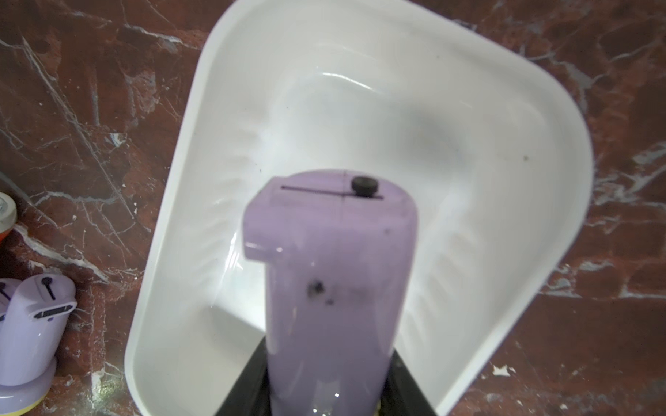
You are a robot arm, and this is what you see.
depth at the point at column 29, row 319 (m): 0.18
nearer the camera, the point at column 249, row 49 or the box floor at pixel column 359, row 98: point at column 249, row 49
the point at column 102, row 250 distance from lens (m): 0.20
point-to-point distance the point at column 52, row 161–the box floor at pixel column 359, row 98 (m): 0.25
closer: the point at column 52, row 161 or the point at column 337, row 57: point at column 337, row 57
